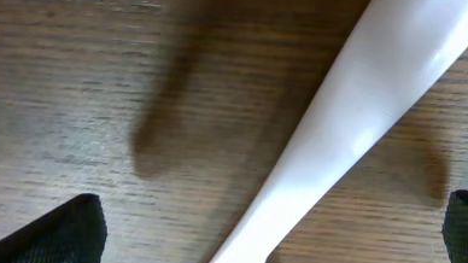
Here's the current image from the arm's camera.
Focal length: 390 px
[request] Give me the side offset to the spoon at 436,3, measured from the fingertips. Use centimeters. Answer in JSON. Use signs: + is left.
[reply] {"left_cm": -3.1}
